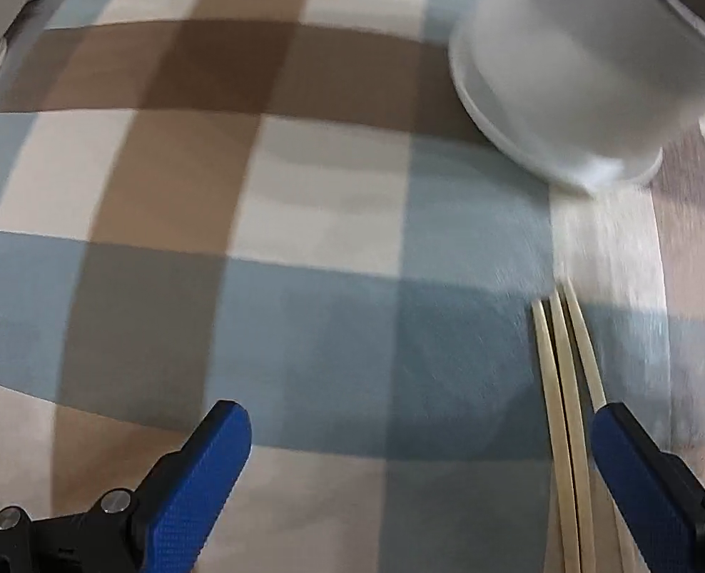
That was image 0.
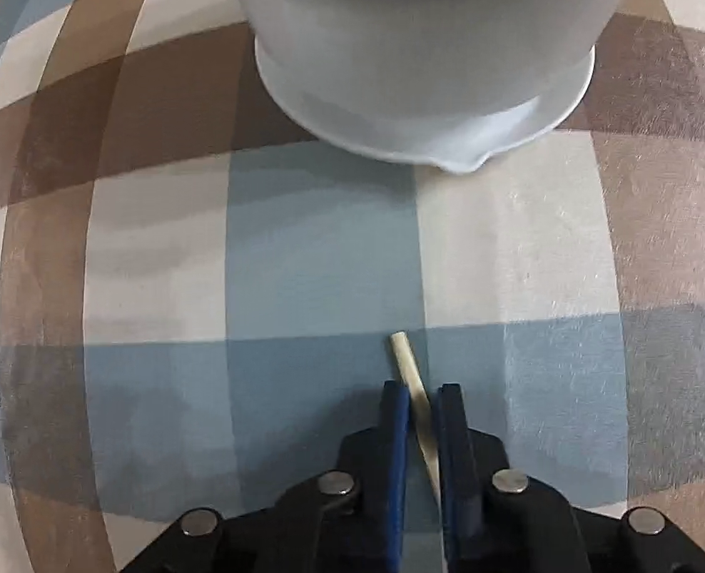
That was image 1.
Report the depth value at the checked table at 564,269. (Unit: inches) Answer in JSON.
{"answer_in": 4.9}
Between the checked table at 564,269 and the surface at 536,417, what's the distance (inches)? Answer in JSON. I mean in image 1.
{"answer_in": 1.8}
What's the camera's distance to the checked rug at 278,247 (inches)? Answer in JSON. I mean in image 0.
{"answer_in": 6.3}
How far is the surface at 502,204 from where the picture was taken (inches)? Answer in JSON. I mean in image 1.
{"answer_in": 5.2}
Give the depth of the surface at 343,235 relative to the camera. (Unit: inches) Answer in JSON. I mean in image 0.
{"answer_in": 6.4}
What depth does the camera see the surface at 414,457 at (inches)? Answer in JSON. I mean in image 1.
{"answer_in": 4.9}
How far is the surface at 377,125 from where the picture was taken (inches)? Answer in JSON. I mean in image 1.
{"answer_in": 4.5}
